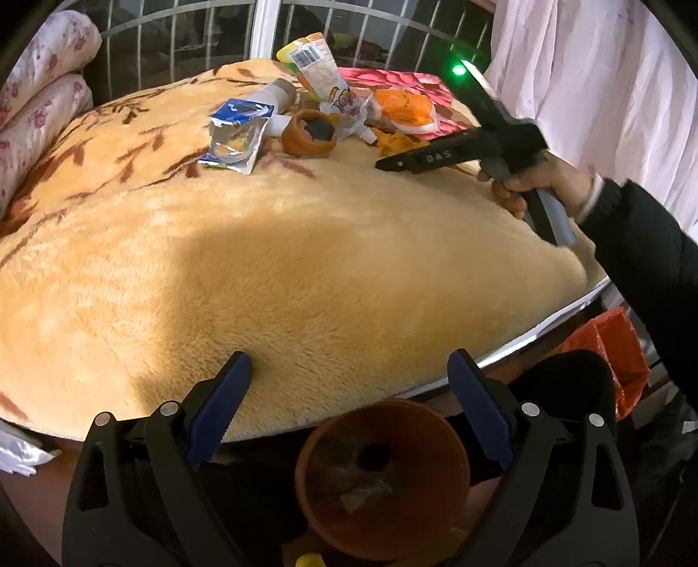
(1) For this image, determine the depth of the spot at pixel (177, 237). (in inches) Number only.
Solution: 5.1
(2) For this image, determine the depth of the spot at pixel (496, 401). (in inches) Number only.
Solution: 2.9
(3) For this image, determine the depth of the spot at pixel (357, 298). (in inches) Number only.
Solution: 5.2
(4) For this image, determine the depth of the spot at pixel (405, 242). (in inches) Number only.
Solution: 6.2
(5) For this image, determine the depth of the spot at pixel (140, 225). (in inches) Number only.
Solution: 5.1
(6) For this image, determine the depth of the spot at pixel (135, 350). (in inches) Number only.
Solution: 3.6
